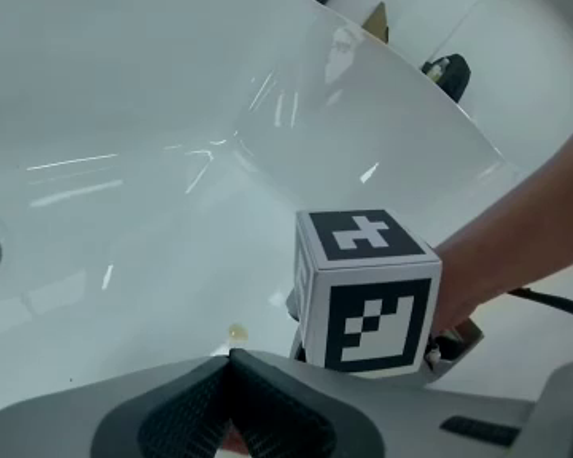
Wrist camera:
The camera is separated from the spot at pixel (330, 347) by 11 centimetres.
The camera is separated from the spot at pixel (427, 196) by 54 centimetres.
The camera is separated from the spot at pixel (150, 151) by 38 centimetres.
